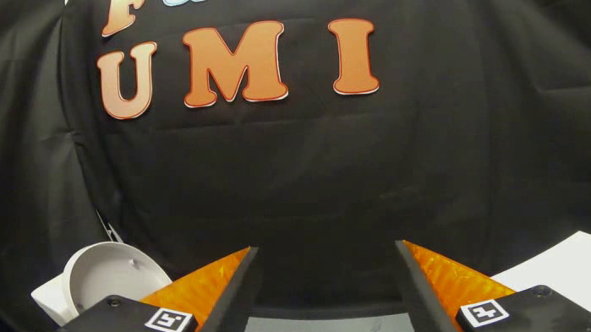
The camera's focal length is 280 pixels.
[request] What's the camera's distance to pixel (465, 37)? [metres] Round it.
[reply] 0.85
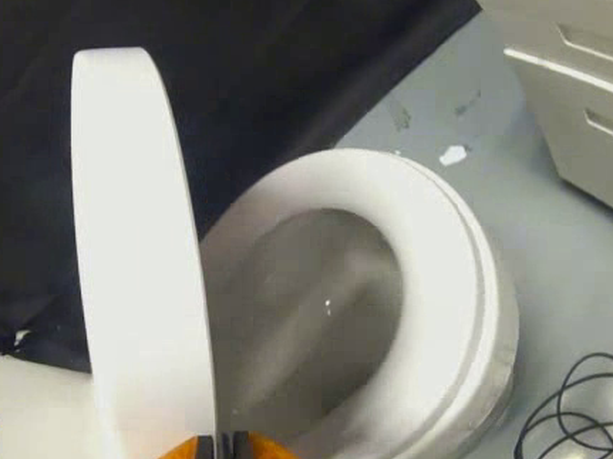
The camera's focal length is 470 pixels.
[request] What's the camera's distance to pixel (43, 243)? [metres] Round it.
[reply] 0.94
